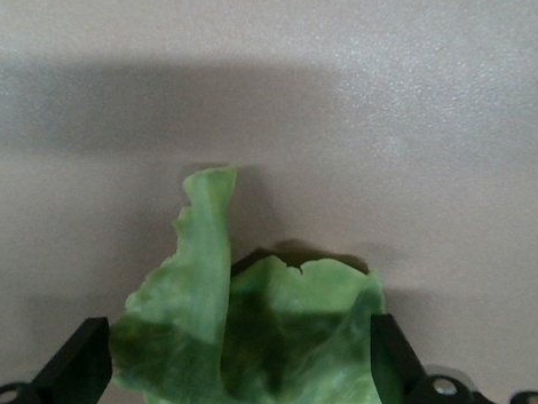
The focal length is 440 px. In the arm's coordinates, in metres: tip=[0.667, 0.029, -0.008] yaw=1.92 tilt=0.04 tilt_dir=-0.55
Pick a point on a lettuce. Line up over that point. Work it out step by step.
Lettuce: at (256, 342)
Going straight down, the gripper lands at: (241, 322)
Gap right in the image ≈ 0.008 m
Gap up in the image ≈ 0.004 m
Image right, in the arm's axes = (cos(yaw), sin(yaw)) = (cos(1.92), sin(1.92)) = (-0.342, 0.940)
Image up, in the arm's axes = (-sin(yaw), cos(yaw)) = (-0.940, -0.342)
Move = gap right × image right + gap up × image up = 0.008 × (-0.342, 0.940) + 0.004 × (-0.940, -0.342) = (-0.006, 0.006) m
Goal = tip + move = (0.667, 0.029) + (-0.006, 0.006) = (0.661, 0.035) m
Length of the move = √((-0.006)² + 0.006²) = 0.008 m
Lined up to begin with (within 0.02 m)? 0.008 < 0.02, so yes
